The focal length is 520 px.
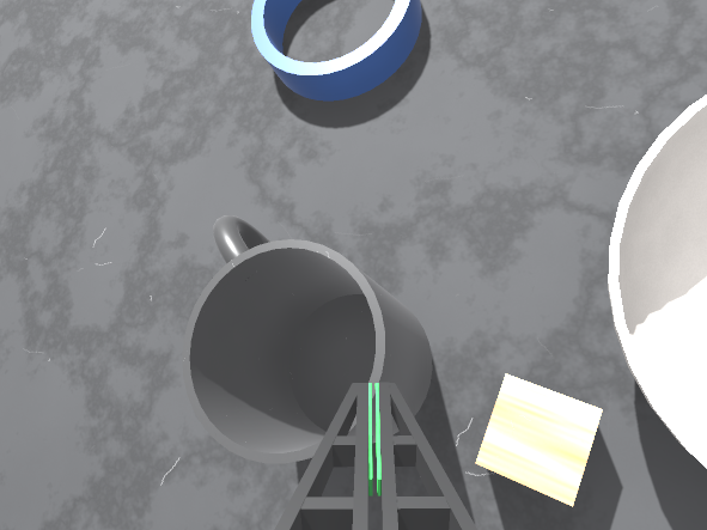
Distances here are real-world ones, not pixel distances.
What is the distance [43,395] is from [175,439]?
9.3 centimetres

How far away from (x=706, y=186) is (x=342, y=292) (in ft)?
0.511

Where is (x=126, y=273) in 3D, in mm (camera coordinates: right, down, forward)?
(-131, 5, 301)

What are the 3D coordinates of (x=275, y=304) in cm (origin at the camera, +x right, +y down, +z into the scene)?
(-3.3, 1.7, 22.2)

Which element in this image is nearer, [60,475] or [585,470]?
[585,470]

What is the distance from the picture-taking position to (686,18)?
9.33 inches

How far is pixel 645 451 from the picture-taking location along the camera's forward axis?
20.0 centimetres

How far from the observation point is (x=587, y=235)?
8.92 inches

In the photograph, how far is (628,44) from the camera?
24.2 cm

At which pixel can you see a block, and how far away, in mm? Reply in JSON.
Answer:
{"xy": [540, 438], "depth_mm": 182}

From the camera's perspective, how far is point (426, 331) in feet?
0.782

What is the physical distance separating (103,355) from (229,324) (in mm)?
133

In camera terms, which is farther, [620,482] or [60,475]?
[60,475]

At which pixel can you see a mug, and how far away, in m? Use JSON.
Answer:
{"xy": [293, 345], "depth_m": 0.253}

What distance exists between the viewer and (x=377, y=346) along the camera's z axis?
15.8 cm

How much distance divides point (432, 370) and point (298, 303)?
0.222ft

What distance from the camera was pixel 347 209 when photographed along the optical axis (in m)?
0.267

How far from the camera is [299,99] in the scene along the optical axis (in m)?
0.294
